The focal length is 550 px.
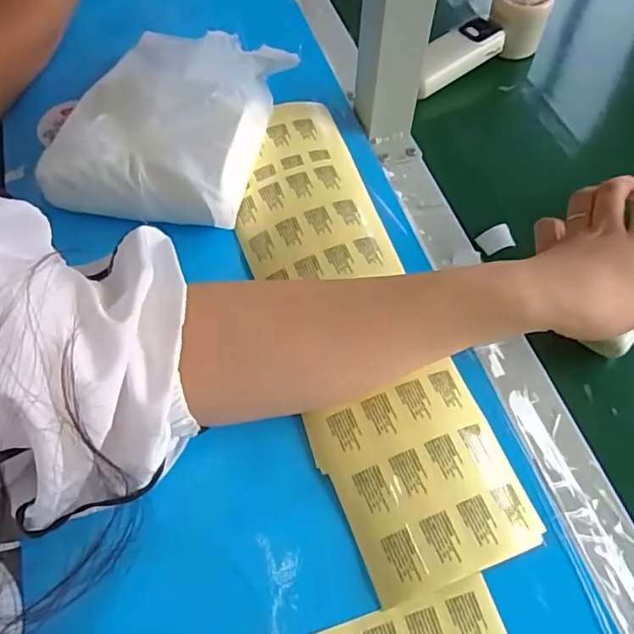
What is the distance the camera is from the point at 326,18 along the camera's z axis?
0.576m

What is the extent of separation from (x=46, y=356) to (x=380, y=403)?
18.6 centimetres

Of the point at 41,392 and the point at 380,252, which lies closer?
the point at 41,392

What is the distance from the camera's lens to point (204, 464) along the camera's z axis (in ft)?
1.063

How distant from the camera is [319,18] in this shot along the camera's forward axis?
1.905 ft

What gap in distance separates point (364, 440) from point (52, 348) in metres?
0.176

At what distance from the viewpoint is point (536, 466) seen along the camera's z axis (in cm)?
32.9

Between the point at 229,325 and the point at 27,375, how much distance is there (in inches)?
4.35

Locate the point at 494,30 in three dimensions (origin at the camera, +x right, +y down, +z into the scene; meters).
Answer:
(0.166, -0.269, 0.516)

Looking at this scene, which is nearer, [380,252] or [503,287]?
[503,287]

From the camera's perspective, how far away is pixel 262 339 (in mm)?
308

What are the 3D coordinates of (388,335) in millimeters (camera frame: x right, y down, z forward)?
(40, 10, 308)

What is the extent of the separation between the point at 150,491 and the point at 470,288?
214 mm

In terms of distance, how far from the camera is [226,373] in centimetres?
30.8

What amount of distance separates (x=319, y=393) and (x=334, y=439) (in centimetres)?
3.2

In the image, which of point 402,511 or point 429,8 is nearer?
point 402,511

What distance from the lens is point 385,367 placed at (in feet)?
1.024

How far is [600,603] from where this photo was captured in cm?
29.4

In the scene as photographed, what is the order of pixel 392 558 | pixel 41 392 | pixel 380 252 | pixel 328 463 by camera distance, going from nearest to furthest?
1. pixel 41 392
2. pixel 392 558
3. pixel 328 463
4. pixel 380 252

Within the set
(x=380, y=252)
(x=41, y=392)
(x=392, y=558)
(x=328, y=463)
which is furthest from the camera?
(x=380, y=252)

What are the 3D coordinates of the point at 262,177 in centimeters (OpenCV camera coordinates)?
(-4.3, -10.9, 43.1)

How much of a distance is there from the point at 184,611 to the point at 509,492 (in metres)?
0.189

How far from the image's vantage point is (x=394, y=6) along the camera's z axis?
39.3 centimetres
